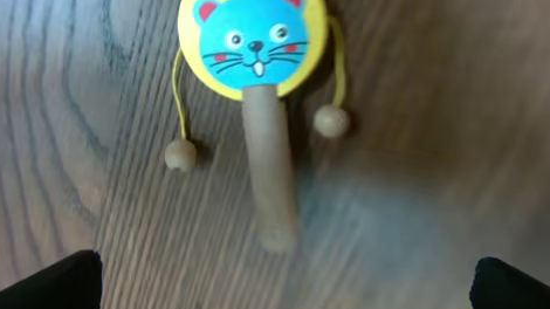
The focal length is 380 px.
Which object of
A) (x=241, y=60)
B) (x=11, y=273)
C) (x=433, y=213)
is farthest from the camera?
(x=11, y=273)

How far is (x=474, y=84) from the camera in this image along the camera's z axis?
13.1cm

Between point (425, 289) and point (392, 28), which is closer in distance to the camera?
point (392, 28)

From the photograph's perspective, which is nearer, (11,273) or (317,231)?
(317,231)

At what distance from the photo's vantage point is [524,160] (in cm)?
13.6

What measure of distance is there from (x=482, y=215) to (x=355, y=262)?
0.05 meters

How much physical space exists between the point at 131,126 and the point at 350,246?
9.8 centimetres

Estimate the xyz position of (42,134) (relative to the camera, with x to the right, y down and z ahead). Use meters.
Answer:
(-0.092, -0.008, 0.153)

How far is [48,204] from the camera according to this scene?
162 millimetres

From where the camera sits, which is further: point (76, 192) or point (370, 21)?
point (76, 192)

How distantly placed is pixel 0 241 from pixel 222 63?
12.9 centimetres

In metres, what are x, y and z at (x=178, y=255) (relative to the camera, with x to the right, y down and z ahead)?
(-0.040, 0.042, 0.163)

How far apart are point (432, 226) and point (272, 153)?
71 millimetres

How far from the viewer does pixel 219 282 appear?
165 millimetres

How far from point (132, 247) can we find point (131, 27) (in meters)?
0.09

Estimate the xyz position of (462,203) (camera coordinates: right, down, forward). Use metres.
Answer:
(0.072, 0.019, 0.144)

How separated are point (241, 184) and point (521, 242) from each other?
0.11 m

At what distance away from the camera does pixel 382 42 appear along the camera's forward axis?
130mm

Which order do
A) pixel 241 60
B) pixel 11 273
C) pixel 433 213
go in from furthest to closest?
pixel 11 273 > pixel 433 213 > pixel 241 60

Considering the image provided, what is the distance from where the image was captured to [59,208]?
0.16 meters

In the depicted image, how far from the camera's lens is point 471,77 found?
0.13 meters

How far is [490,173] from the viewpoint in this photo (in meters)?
0.14

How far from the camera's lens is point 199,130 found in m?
0.15
